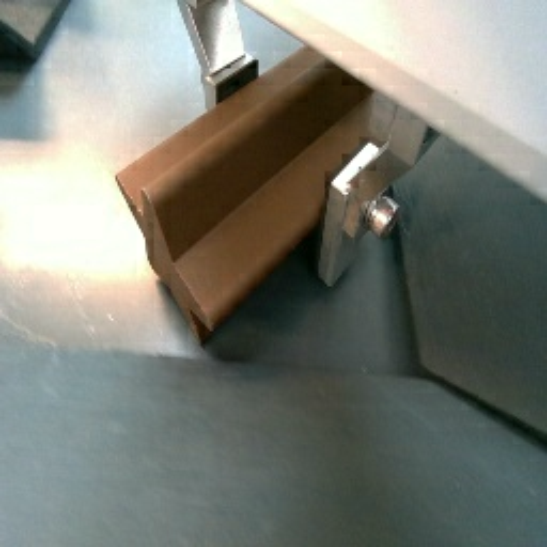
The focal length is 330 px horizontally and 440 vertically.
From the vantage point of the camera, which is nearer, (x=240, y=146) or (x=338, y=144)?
(x=240, y=146)

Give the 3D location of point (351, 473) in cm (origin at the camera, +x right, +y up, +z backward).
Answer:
(1.9, -3.3, -7.3)

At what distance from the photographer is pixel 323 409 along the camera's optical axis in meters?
0.09

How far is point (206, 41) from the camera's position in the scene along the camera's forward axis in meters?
0.13

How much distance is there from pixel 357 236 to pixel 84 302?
110 mm

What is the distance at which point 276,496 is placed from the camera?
0.07 metres

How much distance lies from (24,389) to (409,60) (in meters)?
0.11

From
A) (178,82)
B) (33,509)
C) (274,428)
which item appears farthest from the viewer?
(178,82)

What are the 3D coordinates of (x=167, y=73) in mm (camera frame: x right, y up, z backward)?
(-60, 91, -201)

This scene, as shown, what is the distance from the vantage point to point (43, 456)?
0.07m

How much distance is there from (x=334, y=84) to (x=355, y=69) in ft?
0.22

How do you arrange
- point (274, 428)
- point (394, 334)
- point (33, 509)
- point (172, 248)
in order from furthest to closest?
point (394, 334), point (172, 248), point (274, 428), point (33, 509)

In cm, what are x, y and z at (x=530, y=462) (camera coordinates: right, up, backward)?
(6.4, -3.4, -8.0)

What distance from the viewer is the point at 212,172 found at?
0.361 feet

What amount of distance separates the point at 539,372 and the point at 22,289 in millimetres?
183

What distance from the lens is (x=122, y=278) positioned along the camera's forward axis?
140 millimetres

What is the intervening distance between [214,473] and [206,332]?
5.8cm

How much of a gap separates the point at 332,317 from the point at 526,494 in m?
0.07

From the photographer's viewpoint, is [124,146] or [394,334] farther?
[124,146]

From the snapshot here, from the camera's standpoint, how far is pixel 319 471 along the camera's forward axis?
7.3 cm

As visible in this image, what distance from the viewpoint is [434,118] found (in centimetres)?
6.7

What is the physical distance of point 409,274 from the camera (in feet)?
0.43

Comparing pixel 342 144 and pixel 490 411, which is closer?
pixel 490 411
